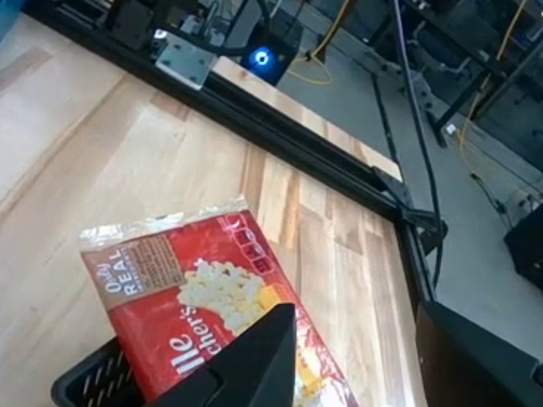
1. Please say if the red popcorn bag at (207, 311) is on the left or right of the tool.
left
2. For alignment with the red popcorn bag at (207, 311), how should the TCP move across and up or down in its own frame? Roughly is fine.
left by 3 in / down by 2 in
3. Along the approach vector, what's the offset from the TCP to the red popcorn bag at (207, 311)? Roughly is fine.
4 in
